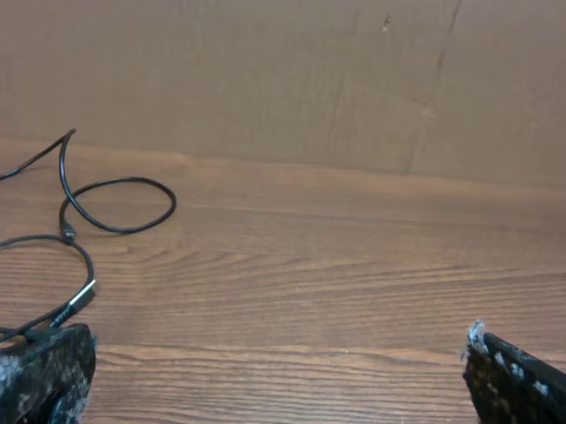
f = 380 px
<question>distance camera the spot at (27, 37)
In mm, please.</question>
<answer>511 millimetres</answer>
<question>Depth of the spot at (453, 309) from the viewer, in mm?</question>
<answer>371 millimetres</answer>
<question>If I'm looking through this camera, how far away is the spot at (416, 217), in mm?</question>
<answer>522 millimetres</answer>
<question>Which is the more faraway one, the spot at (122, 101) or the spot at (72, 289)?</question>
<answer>The spot at (122, 101)</answer>
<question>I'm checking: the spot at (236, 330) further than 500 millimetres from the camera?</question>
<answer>Nope</answer>
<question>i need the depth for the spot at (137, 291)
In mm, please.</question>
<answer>336 millimetres</answer>
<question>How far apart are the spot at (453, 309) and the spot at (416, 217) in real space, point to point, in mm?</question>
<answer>176 millimetres</answer>
